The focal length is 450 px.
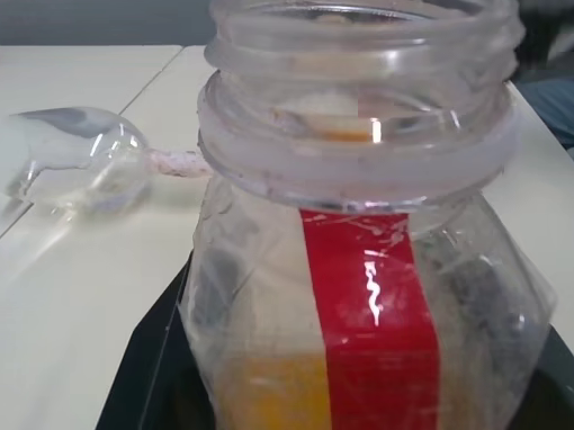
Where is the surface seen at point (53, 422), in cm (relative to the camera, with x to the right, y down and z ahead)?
(-9.8, 8.7, 18.8)

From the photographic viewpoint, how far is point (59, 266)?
265 millimetres

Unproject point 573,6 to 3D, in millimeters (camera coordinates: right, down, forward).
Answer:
(135, -98, 203)

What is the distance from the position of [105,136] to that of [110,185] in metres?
0.031

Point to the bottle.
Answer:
[370,310]

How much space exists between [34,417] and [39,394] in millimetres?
11

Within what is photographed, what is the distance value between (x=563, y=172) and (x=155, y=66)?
463 millimetres

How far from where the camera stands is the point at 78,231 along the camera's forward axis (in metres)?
0.290

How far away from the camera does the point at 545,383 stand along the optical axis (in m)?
0.065

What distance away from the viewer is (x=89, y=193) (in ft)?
0.918

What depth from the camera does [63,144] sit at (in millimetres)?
273

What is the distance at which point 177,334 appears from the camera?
0.067m

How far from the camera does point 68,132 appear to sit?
0.903ft

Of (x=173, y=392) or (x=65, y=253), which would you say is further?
(x=65, y=253)

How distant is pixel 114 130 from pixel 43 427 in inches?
6.61

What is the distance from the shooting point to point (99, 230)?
29.0cm
